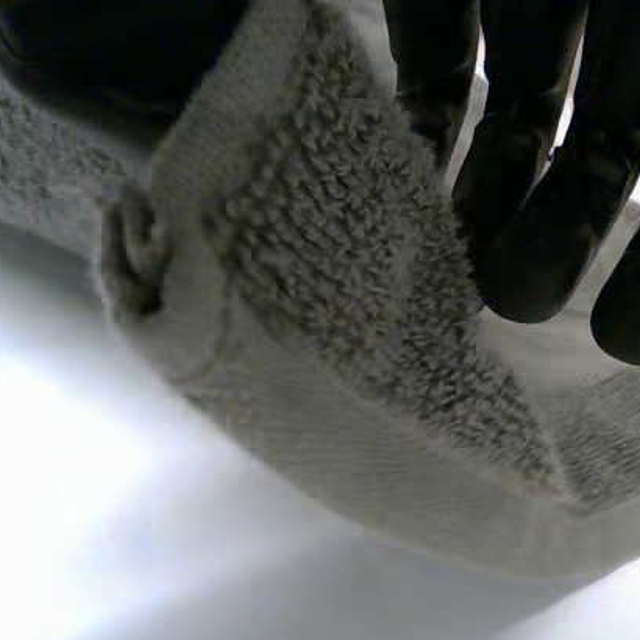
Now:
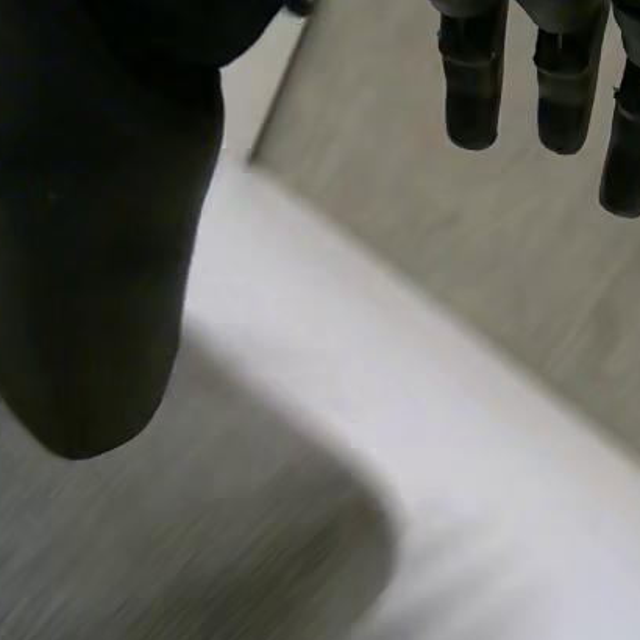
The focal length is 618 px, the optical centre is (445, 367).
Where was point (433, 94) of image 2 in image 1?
out of view
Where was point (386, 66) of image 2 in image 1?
out of view
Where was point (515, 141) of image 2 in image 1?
out of view
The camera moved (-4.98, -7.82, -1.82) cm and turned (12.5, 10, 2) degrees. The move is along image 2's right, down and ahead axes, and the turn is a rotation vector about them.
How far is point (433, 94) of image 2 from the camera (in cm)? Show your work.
In image 1: out of view, so can't triangulate
Estimated depth ≈ 77.9 cm
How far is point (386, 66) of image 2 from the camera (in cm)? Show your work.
In image 1: out of view, so can't triangulate
Estimated depth ≈ 81.5 cm
